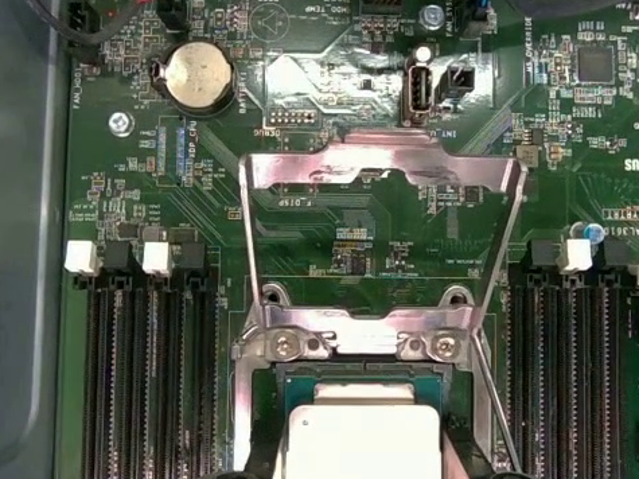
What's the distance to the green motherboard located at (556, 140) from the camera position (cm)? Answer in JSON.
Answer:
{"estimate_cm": 16.1}
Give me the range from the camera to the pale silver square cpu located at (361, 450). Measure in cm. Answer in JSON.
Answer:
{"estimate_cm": 14.7}
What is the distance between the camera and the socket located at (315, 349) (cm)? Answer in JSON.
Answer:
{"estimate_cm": 15.5}
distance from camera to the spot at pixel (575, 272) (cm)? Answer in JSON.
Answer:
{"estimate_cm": 15.2}
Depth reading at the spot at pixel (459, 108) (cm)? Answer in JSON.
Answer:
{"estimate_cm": 16.2}
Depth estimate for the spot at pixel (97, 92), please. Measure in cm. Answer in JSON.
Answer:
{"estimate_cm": 16.3}
